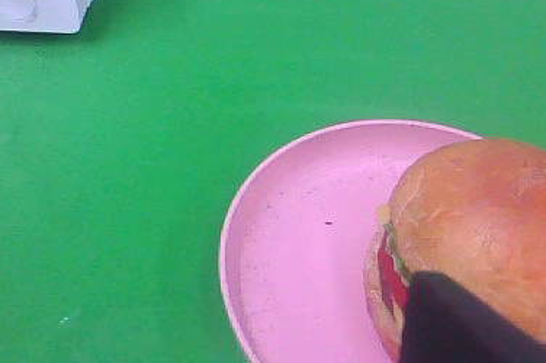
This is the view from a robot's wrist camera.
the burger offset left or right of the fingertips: Right by 12.8 centimetres
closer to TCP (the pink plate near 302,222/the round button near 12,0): The pink plate
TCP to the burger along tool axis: 16.5 centimetres
